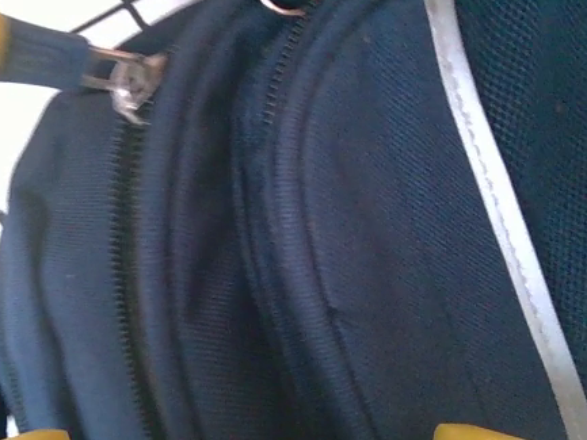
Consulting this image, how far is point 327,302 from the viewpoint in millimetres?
97

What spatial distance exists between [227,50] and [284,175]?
0.028m

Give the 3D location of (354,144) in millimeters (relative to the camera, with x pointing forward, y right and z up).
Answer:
(105, 11, 14)

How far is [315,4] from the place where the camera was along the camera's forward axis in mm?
108

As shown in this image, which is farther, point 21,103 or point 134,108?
point 21,103

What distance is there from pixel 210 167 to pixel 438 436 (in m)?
0.063

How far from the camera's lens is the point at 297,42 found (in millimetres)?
105

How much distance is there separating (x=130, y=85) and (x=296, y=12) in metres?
0.037

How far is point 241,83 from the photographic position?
0.354ft

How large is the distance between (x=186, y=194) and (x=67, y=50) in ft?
0.104

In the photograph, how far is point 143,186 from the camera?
0.098 meters

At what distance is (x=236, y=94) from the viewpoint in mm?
108

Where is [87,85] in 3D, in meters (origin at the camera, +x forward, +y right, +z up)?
(0.094, -0.037, 0.024)

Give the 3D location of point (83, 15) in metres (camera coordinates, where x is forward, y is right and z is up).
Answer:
(0.247, -0.098, 0.095)

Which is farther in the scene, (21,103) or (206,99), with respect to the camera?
(21,103)

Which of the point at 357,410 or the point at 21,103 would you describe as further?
the point at 21,103

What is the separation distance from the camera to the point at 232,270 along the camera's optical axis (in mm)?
104

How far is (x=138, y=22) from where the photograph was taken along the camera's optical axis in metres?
0.251

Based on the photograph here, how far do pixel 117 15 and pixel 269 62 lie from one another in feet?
0.575

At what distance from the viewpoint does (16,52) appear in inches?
3.19

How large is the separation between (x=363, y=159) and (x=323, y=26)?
0.026 meters
